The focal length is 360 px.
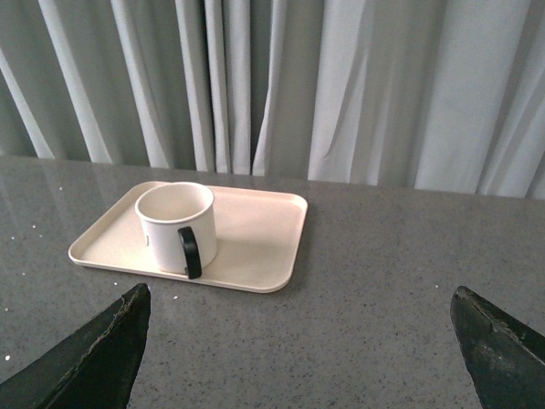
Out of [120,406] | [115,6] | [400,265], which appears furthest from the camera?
[115,6]

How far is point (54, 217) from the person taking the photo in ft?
1.912

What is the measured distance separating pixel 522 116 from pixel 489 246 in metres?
0.198

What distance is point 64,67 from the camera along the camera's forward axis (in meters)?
0.652

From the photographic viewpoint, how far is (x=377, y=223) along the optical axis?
55.7 cm

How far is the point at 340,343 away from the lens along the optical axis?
0.367 metres

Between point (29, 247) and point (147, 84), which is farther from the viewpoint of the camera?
point (147, 84)

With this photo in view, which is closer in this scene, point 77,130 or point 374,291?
point 374,291

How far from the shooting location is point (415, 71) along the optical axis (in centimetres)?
55.6

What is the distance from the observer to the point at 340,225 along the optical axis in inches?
21.78

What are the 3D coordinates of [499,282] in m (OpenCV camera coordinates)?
(0.279, 0.096, 0.440)

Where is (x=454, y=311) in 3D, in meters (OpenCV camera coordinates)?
(0.050, 0.030, 0.099)

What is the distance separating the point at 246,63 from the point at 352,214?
0.293m

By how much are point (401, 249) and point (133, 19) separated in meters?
0.546

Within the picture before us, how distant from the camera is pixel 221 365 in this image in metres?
0.347

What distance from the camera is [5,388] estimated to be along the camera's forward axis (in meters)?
0.061

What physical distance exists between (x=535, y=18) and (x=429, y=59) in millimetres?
129

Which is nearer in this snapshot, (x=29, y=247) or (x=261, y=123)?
(x=29, y=247)

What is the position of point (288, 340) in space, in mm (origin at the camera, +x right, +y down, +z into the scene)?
(17, 141, 372)

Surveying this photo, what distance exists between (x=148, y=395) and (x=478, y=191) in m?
0.587

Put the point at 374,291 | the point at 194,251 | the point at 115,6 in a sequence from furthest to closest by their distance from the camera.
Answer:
the point at 115,6 > the point at 374,291 > the point at 194,251

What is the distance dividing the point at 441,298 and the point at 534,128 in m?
0.313

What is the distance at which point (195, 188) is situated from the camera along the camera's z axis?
0.481 meters
